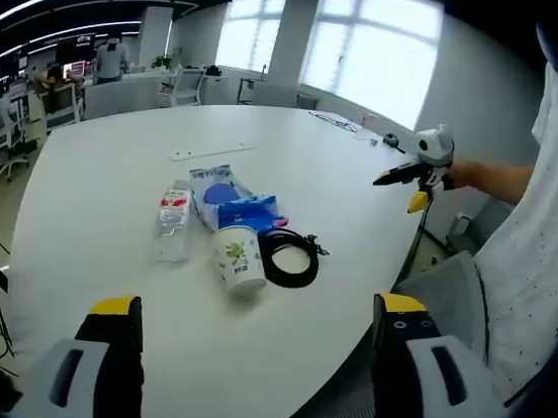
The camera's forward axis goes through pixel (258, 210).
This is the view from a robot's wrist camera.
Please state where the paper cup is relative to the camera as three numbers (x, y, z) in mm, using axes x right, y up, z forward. [-26, -64, 266]
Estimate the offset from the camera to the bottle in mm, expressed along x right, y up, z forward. [-121, -38, 283]
